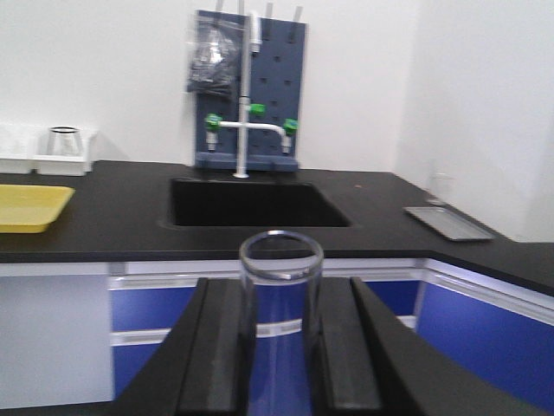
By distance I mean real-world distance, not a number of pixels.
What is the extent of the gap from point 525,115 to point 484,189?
25.0 cm

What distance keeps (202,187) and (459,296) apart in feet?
2.774

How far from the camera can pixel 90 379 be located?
1075 mm

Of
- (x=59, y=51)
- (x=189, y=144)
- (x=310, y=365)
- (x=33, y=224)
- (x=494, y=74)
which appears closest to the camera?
(x=310, y=365)

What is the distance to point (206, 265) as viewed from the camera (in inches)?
38.71

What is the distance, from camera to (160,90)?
60.11 inches

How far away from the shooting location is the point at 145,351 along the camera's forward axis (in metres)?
1.021

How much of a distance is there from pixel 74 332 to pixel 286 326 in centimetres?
108.8

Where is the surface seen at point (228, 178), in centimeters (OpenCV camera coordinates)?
(-16.7, -5.2, 149.9)

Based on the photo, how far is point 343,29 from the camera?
5.267 ft

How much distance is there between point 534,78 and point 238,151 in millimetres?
972

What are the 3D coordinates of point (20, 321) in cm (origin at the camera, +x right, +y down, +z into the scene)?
(-58.7, 29.4, 98.8)

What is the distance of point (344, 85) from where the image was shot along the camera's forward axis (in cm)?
167.7

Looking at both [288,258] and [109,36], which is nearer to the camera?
[288,258]

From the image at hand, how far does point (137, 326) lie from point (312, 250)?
0.999m

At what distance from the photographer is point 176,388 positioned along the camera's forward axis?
0.247ft

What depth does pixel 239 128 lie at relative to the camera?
1.597 meters

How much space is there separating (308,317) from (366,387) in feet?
0.068

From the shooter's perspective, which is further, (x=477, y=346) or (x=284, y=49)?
(x=284, y=49)

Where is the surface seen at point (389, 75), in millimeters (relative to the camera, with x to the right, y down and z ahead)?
(449, -468, 1708)

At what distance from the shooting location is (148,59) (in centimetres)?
148.5

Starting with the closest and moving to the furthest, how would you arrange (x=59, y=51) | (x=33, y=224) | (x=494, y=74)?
(x=33, y=224) → (x=494, y=74) → (x=59, y=51)

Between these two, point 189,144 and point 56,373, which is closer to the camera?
point 56,373
